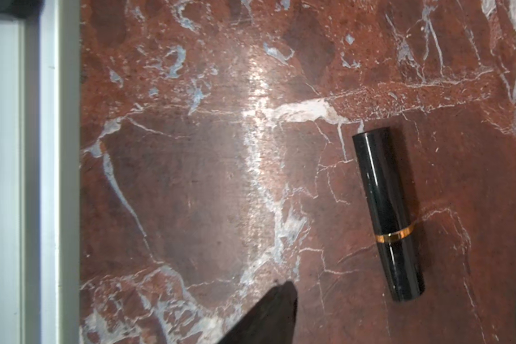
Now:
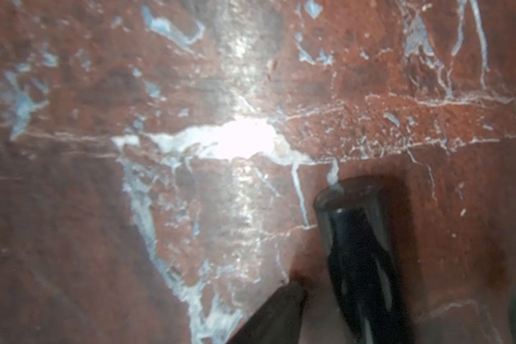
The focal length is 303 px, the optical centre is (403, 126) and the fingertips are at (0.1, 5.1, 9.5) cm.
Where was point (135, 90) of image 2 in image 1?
[256, 85]
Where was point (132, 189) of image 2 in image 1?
[249, 141]
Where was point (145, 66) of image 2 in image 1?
[262, 73]
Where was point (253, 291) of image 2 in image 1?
[313, 204]
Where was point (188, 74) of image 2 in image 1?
[284, 76]
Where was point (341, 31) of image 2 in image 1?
[364, 50]
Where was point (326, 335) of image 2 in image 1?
[359, 233]
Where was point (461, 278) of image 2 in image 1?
[439, 193]
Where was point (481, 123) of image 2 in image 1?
[443, 96]
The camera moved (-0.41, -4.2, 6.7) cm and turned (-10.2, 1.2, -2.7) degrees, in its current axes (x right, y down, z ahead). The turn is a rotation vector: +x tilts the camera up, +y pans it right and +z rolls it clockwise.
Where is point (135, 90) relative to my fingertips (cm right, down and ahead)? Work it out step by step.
Same point in image 1: (256, 85)
Lens distortion: small
With the camera's turn undone = (256, 85) rotated by (10.2, -1.2, 2.7) degrees = (245, 20)
Shift in x = 245 - 135 = 110 px
Pixels from centre = 245 - 403 = -158 px
Depth = (focal length * move right - pixels from centre * move ahead) / shift = (303 * (-0.41) - (-158) * 6.7) / 110 = (-124.23 - (-1058.6)) / 110 = 934.37 / 110 = 8.5 cm
Right of the camera = (x - centre x) * depth / focal length = (135 - 403) * 8.5 / 303 = -7.5 cm
Down from the camera = (y - centre y) * depth / focal length = (90 - 126) * 8.5 / 303 = -1.0 cm
Offset = (right, down, depth) - fingertips = (-7.5, -1.0, 8.5) - (0.1, 5.1, 9.5) = (-7.6, -6.1, -1.0) cm
Between the fingers? no
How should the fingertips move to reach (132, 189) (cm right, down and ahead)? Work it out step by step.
Same point in image 1: (249, 141)
Lens distortion: small
With the camera's turn undone = (249, 141) rotated by (10.2, -1.2, 2.7) degrees = (240, 79)
Shift in y = 79 - 189 = -110 px
Pixels from centre = 79 - 126 = -47 px
Depth = (focal length * move down - pixels from centre * move ahead) / shift = (303 * (-4.2) - (-47) * 6.7) / (-110) = (-1272.6 - (-314.9)) / (-110) = -957.7 / (-110) = 8.7 cm
Right of the camera = (x - centre x) * depth / focal length = (132 - 403) * 8.7 / 303 = -7.8 cm
Down from the camera = (y - centre y) * depth / focal length = (189 - 126) * 8.7 / 303 = 1.8 cm
Offset = (right, down, depth) - fingertips = (-7.8, 1.8, 8.7) - (0.1, 5.1, 9.5) = (-7.9, -3.3, -0.8) cm
Between the fingers? no
